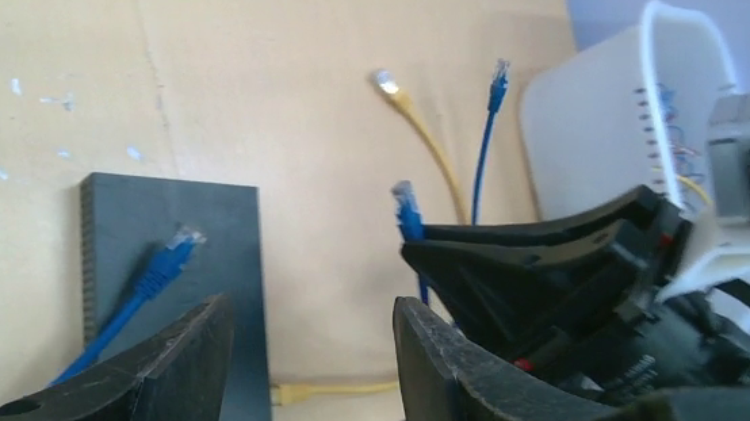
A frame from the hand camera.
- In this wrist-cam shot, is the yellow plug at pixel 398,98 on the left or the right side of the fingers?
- Right, as far as I can tell.
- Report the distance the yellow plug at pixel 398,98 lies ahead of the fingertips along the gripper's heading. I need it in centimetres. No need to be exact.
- That'd be 31 centimetres.
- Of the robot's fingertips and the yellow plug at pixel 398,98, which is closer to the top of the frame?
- The yellow plug at pixel 398,98 is nearer the top of the frame than the robot's fingertips.
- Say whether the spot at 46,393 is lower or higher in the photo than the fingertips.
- In the photo, the spot at 46,393 appears lower than the fingertips.
